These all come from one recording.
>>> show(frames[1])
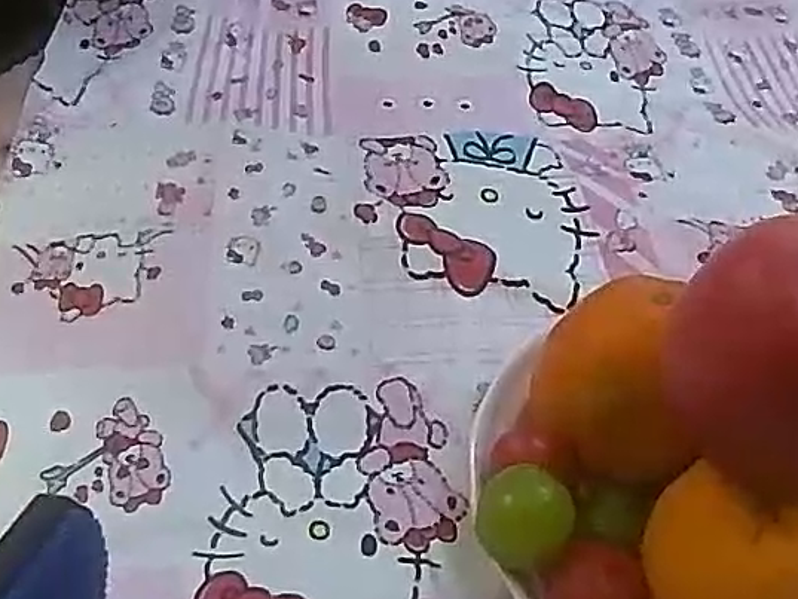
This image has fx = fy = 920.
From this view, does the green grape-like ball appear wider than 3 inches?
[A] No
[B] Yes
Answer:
[A] No
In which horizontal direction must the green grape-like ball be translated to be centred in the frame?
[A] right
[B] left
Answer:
[B] left
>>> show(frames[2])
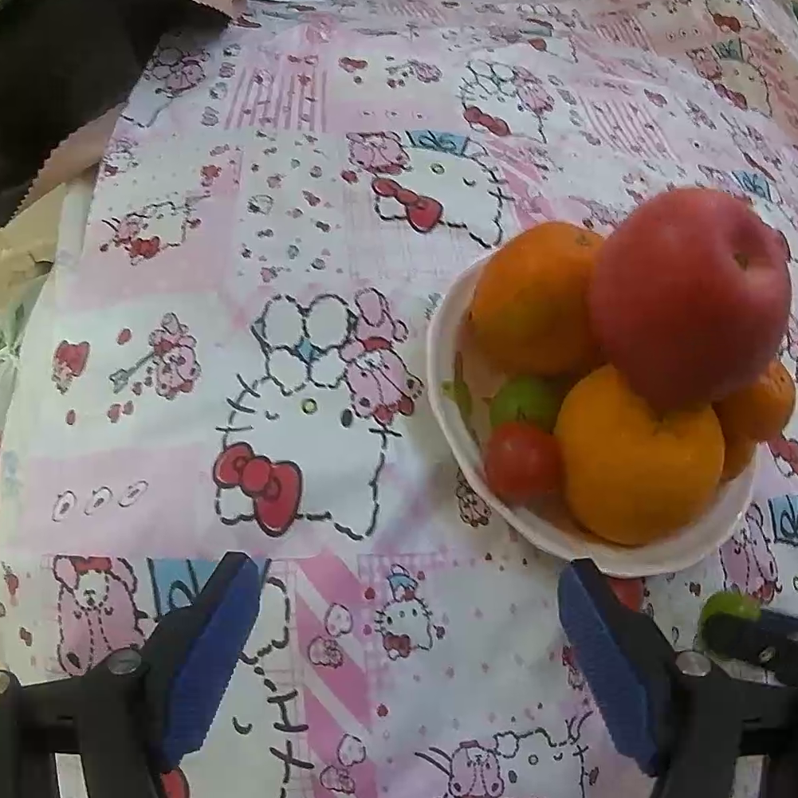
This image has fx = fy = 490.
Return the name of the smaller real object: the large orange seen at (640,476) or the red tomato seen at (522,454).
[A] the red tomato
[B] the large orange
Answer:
[A] the red tomato
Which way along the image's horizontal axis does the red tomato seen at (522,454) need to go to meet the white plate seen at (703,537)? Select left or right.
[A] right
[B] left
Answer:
[A] right
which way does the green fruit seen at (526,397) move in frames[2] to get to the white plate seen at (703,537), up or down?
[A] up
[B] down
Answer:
[B] down
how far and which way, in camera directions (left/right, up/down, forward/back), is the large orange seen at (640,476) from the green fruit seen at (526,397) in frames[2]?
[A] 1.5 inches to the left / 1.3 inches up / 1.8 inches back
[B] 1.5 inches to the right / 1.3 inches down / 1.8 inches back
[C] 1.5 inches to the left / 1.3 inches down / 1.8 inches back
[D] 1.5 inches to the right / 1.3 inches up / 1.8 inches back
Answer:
[B] 1.5 inches to the right / 1.3 inches down / 1.8 inches back
